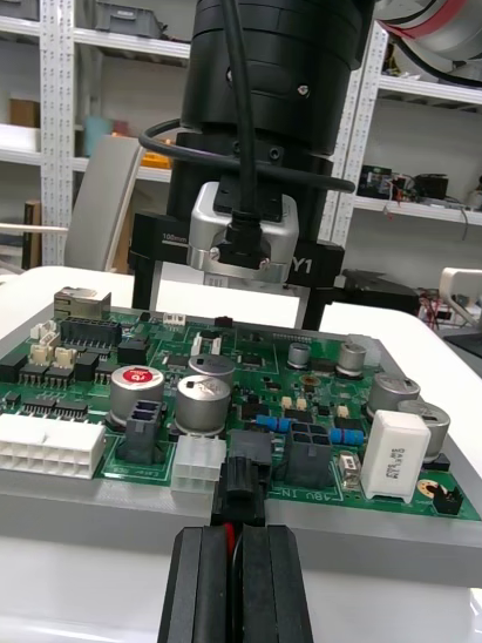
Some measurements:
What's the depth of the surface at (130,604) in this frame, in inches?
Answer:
Approx. 5 in
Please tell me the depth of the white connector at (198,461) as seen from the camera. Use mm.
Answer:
Approx. 130 mm
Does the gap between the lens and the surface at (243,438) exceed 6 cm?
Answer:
Yes
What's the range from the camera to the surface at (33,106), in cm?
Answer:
Approx. 237 cm
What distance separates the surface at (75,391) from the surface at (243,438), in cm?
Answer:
Approx. 8 cm
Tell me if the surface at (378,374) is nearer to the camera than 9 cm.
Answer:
No
